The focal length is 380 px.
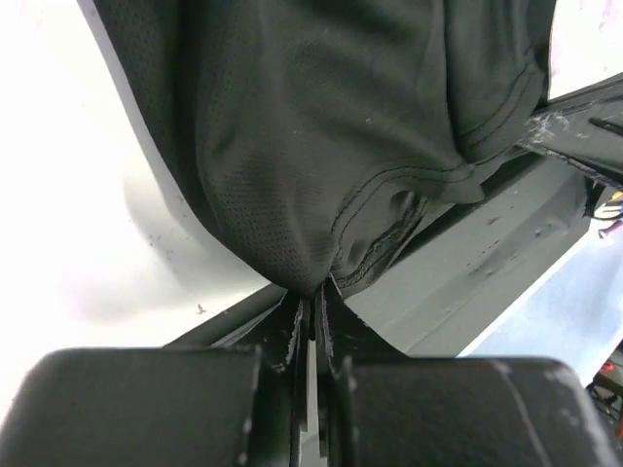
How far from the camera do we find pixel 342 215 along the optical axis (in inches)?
5.86

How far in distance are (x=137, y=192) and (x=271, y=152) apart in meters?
0.040

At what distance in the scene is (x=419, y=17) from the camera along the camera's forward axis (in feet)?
0.439

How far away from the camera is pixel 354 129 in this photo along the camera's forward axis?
14.0 centimetres

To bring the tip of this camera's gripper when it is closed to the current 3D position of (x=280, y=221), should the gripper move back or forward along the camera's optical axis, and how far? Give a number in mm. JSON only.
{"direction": "back", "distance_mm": 31}

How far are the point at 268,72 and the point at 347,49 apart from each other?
0.032 metres

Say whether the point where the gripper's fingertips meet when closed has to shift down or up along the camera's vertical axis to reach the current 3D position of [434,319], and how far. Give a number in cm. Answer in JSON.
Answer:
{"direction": "down", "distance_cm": 3.4}

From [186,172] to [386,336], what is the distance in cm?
14.4

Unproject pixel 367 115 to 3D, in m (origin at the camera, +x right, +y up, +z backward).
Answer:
(0.018, 0.043, -0.138)

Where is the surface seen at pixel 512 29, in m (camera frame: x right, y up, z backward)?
(0.085, 0.090, -0.164)

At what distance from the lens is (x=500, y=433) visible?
0.030m

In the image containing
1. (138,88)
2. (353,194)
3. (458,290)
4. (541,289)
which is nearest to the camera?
(138,88)

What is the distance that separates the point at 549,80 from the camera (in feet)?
0.663

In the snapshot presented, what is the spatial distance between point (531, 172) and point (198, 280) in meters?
0.223

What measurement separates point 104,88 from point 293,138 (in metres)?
0.055

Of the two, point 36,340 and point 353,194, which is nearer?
point 36,340

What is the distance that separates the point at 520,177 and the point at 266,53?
0.647 feet

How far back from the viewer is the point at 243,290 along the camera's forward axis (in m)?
0.141

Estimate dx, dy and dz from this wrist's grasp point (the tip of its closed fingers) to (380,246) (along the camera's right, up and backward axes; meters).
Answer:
(0.030, 0.013, -0.020)

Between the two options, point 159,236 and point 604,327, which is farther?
point 604,327

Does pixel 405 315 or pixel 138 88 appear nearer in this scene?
pixel 138 88

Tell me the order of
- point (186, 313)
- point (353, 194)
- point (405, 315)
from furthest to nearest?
point (405, 315), point (353, 194), point (186, 313)

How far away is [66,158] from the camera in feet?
0.302

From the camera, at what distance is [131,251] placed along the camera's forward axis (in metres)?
0.110

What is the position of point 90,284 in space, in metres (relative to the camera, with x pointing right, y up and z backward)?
(-0.064, -0.014, -0.106)

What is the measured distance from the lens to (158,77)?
0.321 feet

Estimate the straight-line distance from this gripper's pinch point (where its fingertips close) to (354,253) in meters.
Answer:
0.024
